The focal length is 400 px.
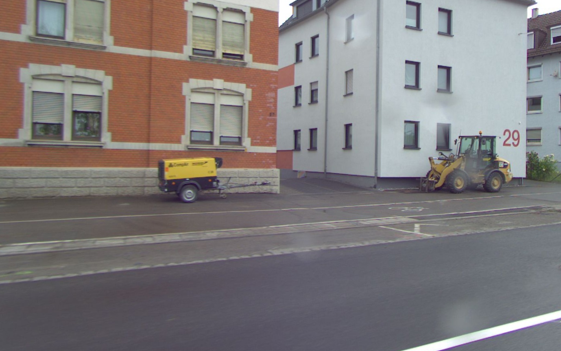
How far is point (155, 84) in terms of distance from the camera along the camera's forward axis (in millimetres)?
14544

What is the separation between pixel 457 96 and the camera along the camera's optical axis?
19.9 m

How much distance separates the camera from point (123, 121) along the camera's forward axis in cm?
1436

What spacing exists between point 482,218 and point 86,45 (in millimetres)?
13428

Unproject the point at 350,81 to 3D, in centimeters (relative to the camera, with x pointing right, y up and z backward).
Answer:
(376, 486, -2118)

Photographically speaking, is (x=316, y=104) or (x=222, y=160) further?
(x=316, y=104)

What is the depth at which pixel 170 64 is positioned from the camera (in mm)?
14671

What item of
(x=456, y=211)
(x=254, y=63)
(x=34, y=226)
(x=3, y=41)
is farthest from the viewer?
(x=254, y=63)

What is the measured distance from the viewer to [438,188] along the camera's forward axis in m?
18.5

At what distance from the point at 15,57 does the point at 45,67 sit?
0.82 m

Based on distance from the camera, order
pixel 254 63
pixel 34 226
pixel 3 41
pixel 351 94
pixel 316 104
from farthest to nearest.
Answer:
1. pixel 316 104
2. pixel 351 94
3. pixel 254 63
4. pixel 3 41
5. pixel 34 226

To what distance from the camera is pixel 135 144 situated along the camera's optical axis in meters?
14.5

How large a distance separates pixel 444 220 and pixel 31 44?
13.6 metres

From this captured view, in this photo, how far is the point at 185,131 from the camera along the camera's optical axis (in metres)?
15.0

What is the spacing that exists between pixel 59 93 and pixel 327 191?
34.0 feet

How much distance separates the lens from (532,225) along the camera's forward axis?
8.84 meters

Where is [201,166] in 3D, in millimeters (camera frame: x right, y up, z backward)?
(-2540, 301, -13339)

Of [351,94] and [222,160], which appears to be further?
[351,94]

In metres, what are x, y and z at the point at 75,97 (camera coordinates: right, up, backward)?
(-6.86, 2.53, -14.00)

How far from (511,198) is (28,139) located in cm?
1711

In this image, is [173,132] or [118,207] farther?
[173,132]

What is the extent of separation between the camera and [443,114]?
773 inches

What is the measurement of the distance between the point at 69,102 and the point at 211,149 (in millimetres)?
4892
